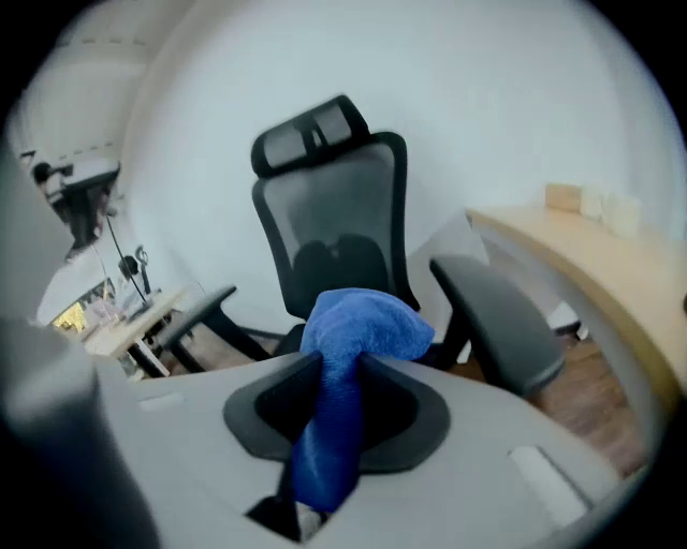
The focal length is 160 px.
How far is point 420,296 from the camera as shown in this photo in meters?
0.626

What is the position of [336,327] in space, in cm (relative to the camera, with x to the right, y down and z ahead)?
(-0.6, 3.7, 10.5)

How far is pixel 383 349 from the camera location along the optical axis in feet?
0.353

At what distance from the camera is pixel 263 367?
0.233 feet

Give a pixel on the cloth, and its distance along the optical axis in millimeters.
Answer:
(360, 327), 105 millimeters

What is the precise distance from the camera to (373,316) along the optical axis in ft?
0.356

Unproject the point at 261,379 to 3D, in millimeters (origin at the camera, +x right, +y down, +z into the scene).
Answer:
(-37, 48, 60)

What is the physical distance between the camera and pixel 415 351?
11.2cm

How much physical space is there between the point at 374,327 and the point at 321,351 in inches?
1.53

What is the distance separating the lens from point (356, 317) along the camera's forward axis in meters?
0.108

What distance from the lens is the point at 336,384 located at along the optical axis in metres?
0.095

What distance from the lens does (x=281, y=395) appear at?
62 millimetres

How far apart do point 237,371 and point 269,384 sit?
20 millimetres

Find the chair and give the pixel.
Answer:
[333, 204]

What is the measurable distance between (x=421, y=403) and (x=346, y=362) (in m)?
0.058
